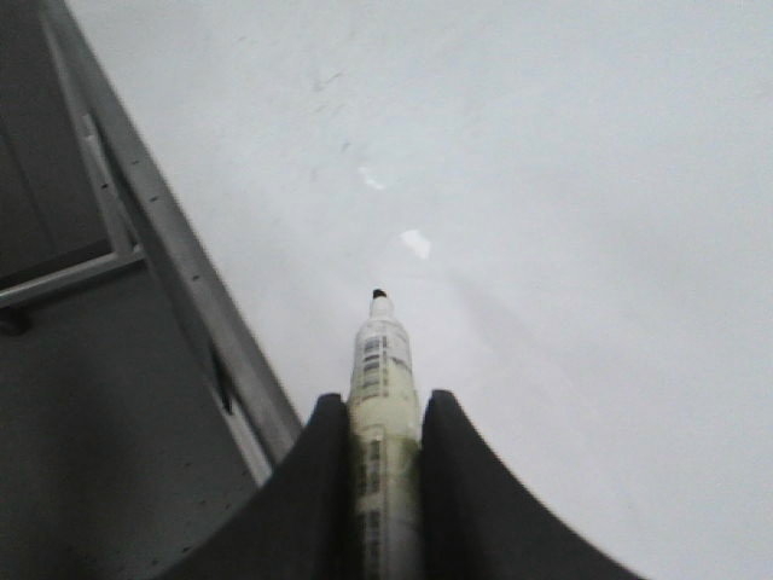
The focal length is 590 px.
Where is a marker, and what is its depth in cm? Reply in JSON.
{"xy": [384, 419], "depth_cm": 10.4}
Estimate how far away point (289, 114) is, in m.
0.310
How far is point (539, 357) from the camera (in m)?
0.221
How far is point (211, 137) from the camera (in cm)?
33.6
